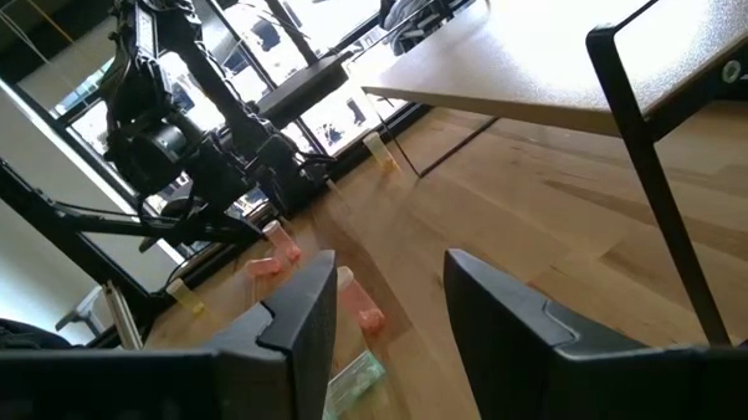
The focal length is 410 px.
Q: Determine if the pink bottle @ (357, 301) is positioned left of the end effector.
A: Yes
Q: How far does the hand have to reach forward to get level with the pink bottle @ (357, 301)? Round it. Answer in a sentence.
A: Only counting the approach direction, the pink bottle @ (357, 301) is forward of the fingertip plane by 25 cm.
